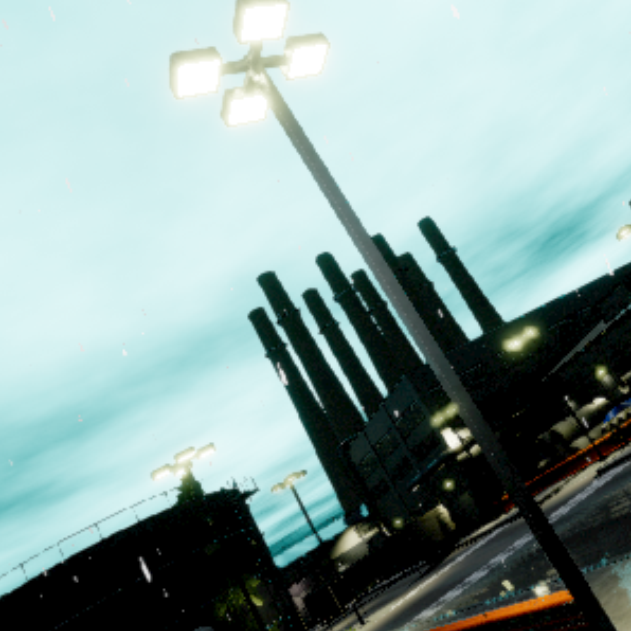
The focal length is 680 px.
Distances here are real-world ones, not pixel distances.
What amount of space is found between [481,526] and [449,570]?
69.0 ft

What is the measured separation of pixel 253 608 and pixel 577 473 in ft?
91.6

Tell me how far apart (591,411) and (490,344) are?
16910 mm

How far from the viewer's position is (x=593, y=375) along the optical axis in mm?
54000

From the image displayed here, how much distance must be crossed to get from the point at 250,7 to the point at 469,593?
2369cm

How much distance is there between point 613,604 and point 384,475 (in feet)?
216

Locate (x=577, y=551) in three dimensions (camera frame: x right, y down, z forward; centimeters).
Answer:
(787, 700, 1948)

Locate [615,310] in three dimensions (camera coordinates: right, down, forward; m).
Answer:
(25.42, -0.39, 53.28)

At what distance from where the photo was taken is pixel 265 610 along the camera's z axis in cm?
4618

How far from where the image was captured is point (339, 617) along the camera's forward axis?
76.3m

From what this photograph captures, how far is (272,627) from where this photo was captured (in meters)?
45.6

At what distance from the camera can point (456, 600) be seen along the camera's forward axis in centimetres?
2706

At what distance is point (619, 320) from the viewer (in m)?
49.2

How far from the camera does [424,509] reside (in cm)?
7092

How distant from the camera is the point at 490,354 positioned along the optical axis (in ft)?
215

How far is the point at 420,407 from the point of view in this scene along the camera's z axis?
63.3m

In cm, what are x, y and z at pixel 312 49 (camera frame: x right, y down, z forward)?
(4, -420, 1063)
